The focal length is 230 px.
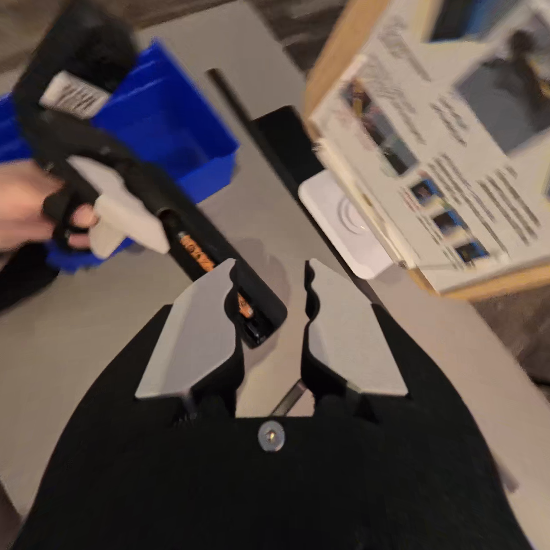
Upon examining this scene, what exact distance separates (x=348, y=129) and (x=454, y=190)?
0.14 meters

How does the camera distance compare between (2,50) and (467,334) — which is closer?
(467,334)

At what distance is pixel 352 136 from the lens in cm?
28.4

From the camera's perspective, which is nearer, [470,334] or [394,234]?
[394,234]

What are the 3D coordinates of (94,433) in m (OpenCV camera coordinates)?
(-0.042, 0.037, 0.054)

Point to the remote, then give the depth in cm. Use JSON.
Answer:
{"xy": [263, 293], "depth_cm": 17.4}

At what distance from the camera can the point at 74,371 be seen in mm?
338

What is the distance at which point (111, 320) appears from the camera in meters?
0.36

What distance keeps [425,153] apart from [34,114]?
0.35 meters

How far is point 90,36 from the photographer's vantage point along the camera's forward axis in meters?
0.16

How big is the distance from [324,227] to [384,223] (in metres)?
0.15

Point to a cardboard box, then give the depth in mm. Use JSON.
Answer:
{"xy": [416, 119], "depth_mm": 235}

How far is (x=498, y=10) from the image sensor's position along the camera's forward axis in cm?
17.4

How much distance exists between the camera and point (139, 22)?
1304mm

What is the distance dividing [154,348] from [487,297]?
5.748 feet

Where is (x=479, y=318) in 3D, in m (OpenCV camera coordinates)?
(0.403, 0.086, 0.456)

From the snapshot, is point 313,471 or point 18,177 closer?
point 313,471

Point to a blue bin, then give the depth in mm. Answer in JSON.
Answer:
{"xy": [166, 125], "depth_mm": 428}

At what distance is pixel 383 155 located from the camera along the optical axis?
270 mm

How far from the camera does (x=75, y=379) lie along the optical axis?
336 mm
